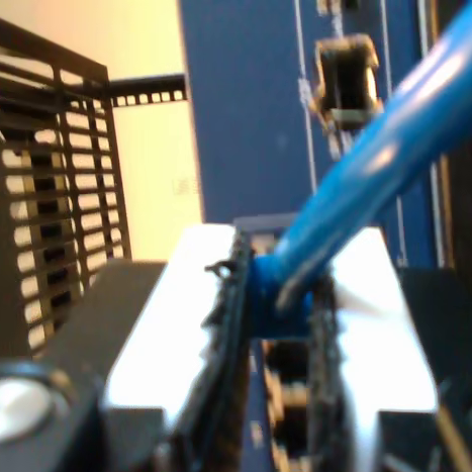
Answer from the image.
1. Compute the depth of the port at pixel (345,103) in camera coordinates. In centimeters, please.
About 11.7 cm
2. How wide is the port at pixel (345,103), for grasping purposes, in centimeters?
About 1.1 cm
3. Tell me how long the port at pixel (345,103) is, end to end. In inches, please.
About 0.7 in
